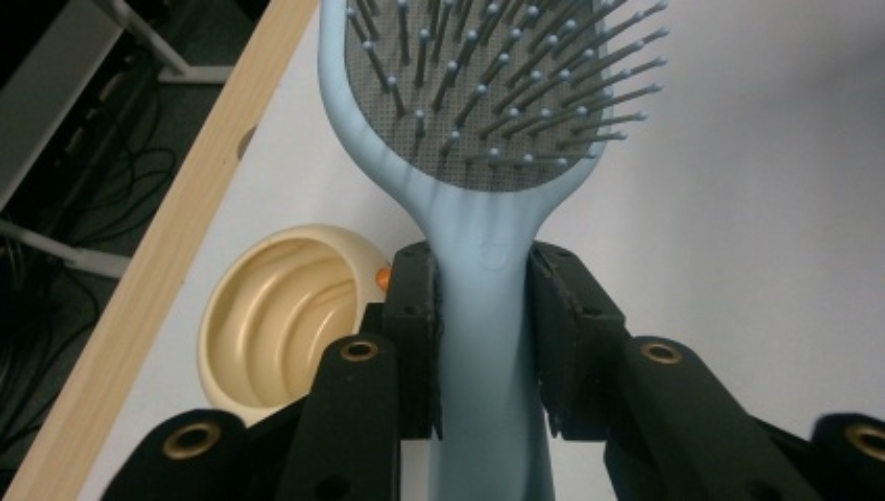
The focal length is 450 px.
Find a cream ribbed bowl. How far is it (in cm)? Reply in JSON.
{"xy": [278, 314], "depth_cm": 25.7}
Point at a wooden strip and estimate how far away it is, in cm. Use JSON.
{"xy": [157, 259], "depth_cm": 41.3}
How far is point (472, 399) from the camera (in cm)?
8.8
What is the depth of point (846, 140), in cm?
26.0
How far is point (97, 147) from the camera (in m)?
1.715
